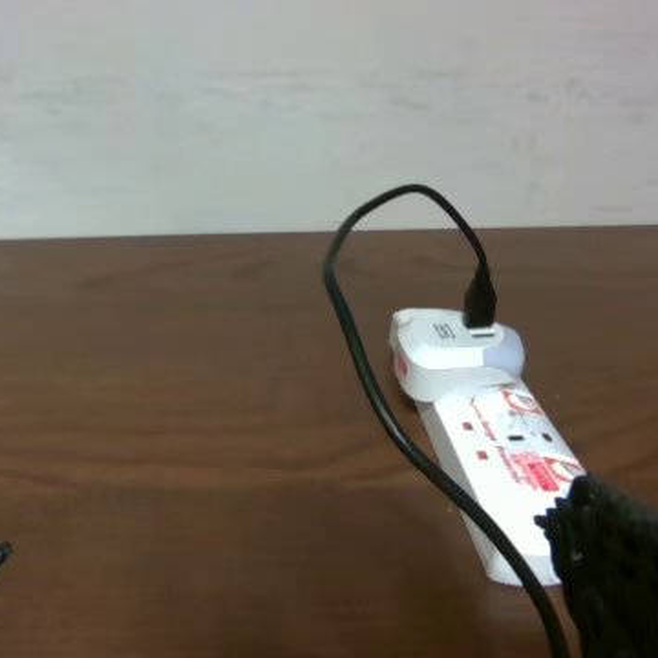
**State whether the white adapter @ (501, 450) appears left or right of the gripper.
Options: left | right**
right

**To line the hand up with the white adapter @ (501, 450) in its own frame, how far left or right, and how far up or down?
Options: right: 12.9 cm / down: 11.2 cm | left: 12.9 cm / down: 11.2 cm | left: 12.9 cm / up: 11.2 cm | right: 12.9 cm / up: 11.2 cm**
right: 12.9 cm / down: 11.2 cm

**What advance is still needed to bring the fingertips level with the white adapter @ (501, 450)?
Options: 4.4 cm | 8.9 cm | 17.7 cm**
17.7 cm

